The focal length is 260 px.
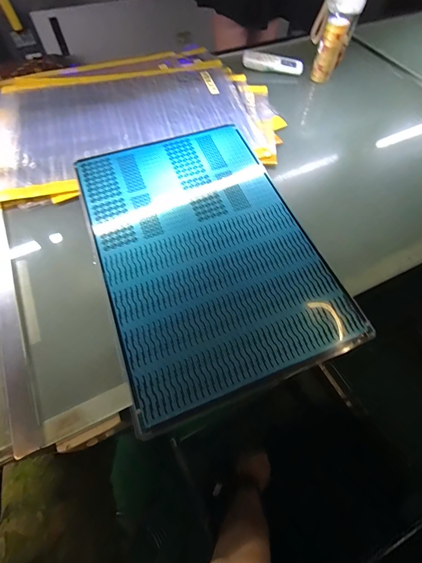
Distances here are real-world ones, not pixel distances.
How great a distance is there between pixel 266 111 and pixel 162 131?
0.26m

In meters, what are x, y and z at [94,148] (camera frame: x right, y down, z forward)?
(-0.242, -0.274, 0.546)

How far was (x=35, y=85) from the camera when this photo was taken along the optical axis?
0.64 metres

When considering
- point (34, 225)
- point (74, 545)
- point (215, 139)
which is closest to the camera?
point (74, 545)

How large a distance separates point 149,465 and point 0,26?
178.5 centimetres

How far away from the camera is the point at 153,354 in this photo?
37.0 cm

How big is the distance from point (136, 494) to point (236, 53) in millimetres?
1381

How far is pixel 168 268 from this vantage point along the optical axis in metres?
0.43

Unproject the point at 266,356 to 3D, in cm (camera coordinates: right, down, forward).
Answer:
(7.8, 10.6, 37.2)

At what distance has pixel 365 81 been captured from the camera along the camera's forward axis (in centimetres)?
71.8

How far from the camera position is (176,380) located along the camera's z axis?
35.5cm

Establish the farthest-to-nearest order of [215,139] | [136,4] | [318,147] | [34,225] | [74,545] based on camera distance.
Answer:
1. [136,4]
2. [318,147]
3. [34,225]
4. [215,139]
5. [74,545]

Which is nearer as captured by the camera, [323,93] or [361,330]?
[361,330]

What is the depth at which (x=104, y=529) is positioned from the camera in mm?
417

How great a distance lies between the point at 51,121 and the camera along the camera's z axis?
1.929 ft

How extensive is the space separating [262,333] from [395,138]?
1.06 metres

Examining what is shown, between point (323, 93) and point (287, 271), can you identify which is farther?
point (323, 93)

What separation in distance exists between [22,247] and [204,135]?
57.6cm

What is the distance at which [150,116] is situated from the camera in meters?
0.60

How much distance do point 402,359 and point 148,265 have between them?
70.4 cm

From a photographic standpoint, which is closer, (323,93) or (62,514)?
(62,514)

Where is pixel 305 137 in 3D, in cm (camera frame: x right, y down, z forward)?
(30.1, -45.9, 83.8)

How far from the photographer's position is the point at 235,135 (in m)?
0.57
